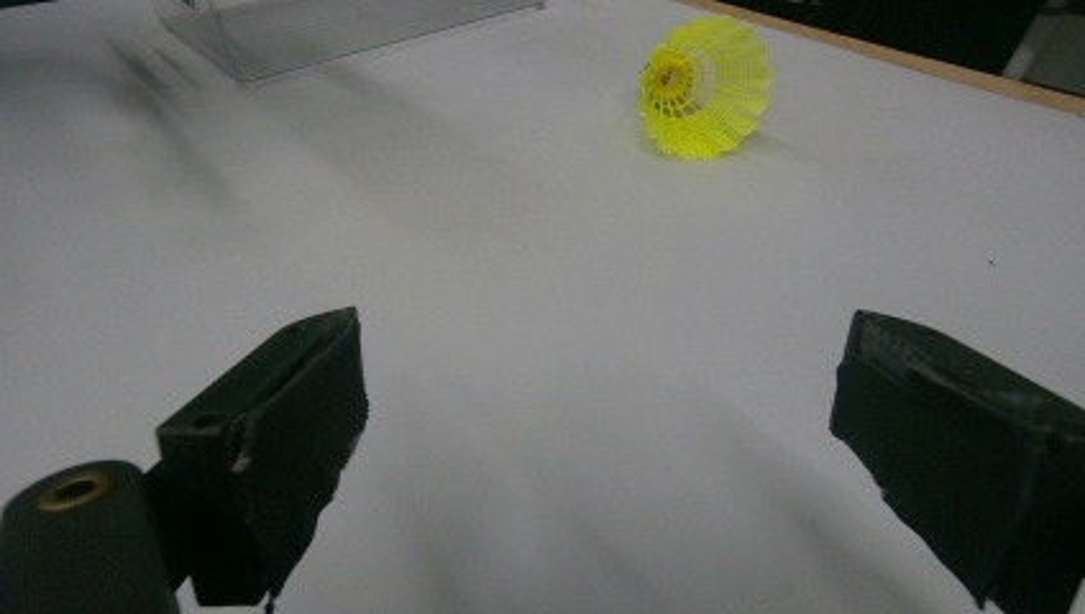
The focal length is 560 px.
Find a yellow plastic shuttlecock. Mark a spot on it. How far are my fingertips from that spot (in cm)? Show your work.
Where the fingertips would meet: at (585, 339), depth: about 11.2 cm
Yellow plastic shuttlecock: at (707, 78), depth: about 26.1 cm
Forward = object depth - fingertip depth = 26.1 - 11.2 = 14.9 cm
Right of the fingertips: about 6.9 cm
Down from the fingertips: about -11.4 cm
Distance = sqrt(forward^2 + right^2 + down^2) = sqrt(14.9^2 + 6.9^2 + (-11.4)^2) = 20.0 cm
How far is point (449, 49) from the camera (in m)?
0.377
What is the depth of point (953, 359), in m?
0.072
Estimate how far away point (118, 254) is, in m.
0.219
